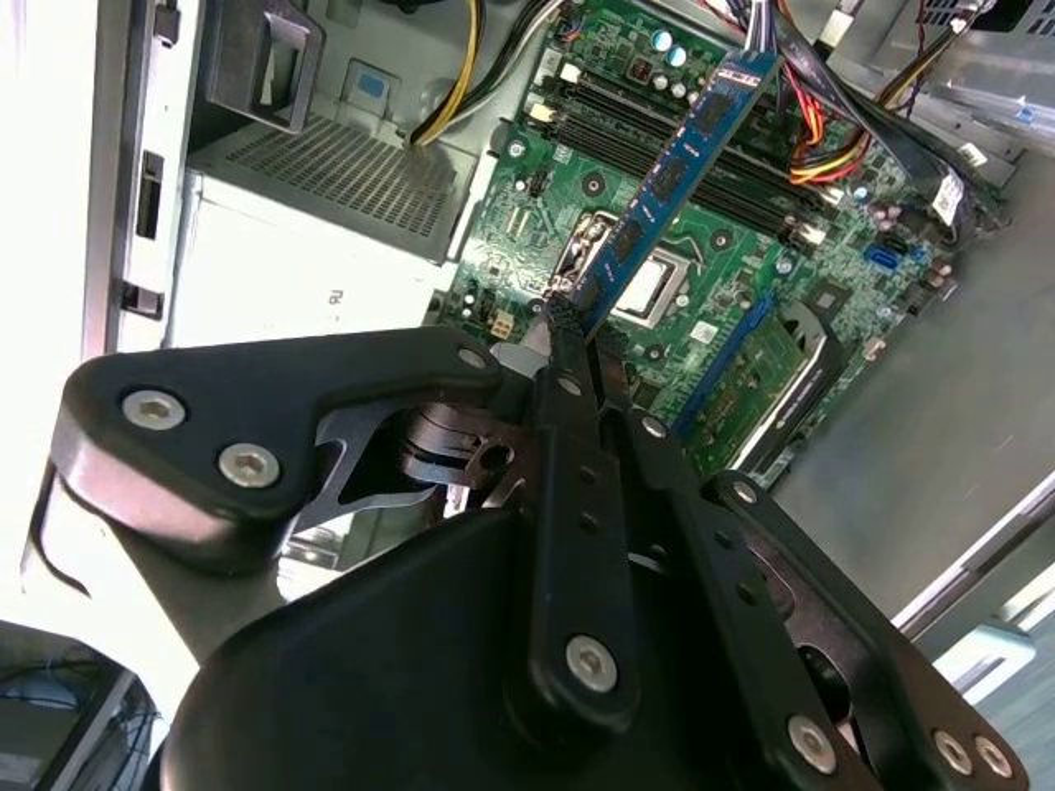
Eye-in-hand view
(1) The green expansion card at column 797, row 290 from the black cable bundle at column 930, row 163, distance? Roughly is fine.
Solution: Estimated: 11 cm.
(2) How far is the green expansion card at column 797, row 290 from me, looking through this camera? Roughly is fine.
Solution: Estimated at 36 cm.
